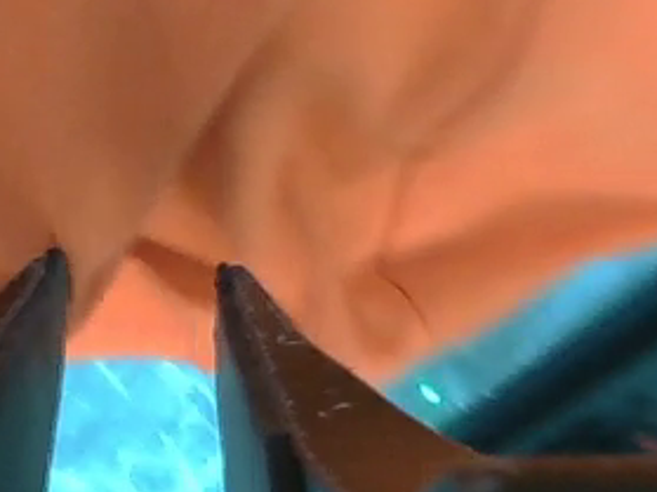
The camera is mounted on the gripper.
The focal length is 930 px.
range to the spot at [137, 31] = 14 centimeters.
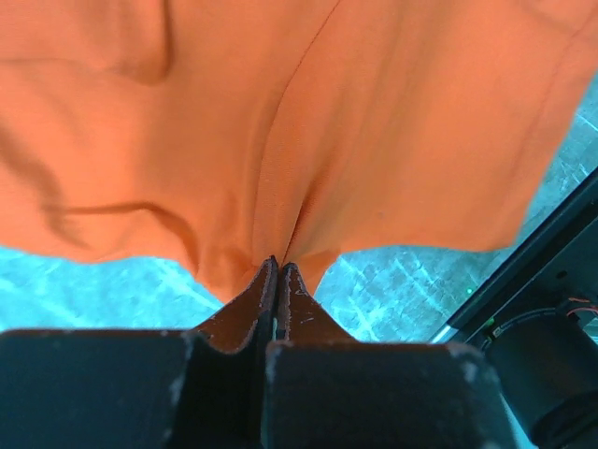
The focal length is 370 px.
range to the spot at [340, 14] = 14 centimeters.
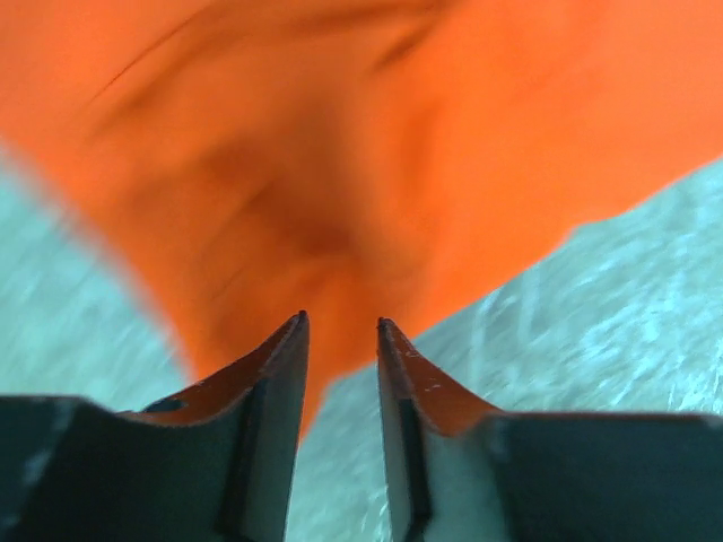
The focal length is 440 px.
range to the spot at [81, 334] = 18 centimeters.
